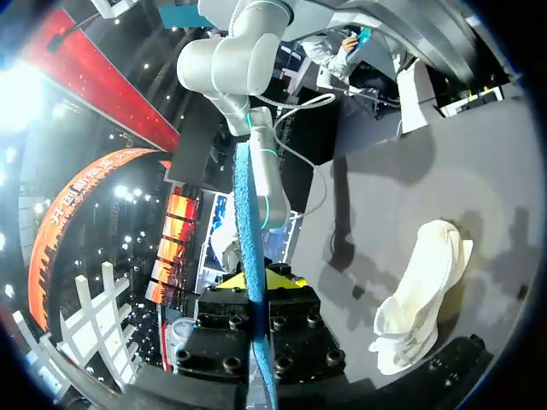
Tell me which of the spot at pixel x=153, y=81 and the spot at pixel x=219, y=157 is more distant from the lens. the spot at pixel x=153, y=81
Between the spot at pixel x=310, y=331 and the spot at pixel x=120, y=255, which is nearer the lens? the spot at pixel x=310, y=331
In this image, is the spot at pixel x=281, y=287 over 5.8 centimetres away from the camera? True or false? true
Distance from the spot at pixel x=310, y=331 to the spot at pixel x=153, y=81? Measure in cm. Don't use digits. six hundred twenty-four centimetres
